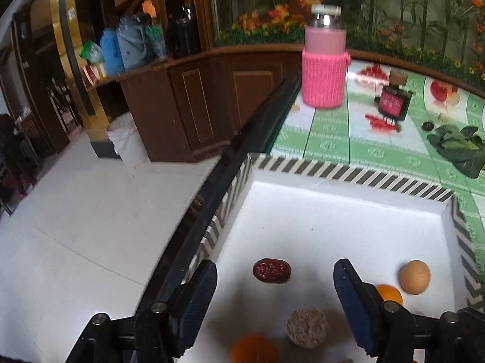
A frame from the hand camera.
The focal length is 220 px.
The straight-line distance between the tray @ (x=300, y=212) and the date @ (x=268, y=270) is 7.2 centimeters.
